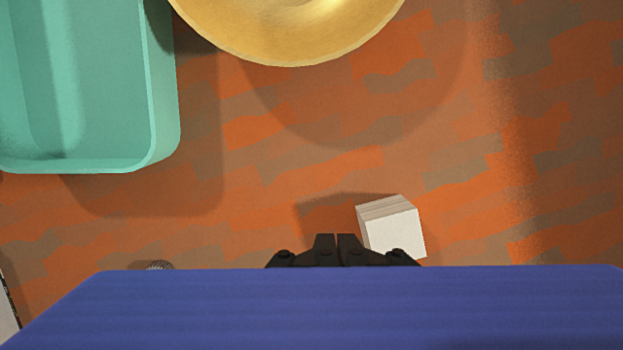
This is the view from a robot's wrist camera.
At what distance from the camera does the cube located at <391, 226> appear (centimeters)?
22.3 cm.
Find the depth of the tray located at <87, 86>. In centimeters, please.
22.7 cm.
Assess if the surface at <128, 136> is at a larger distance from the camera than the surface at <614, 250>. (yes/no)
No.
What's the distance from my viewpoint to the surface at <436, 158> (centimeters)?
25.3 cm.
So how far away from us is the surface at <91, 161> in this picture (centimeters)?
22.4 cm.
Tell me the distance from the camera to the surface at <197, 170>. In centimeters, please.
24.6 cm.
Measure how far the cube located at <391, 226> and the surface at <108, 221> are from each other. In centimeters, please.
21.7 cm.
What depth does the camera see the surface at <604, 252> at (centimeters)?
27.8 cm.
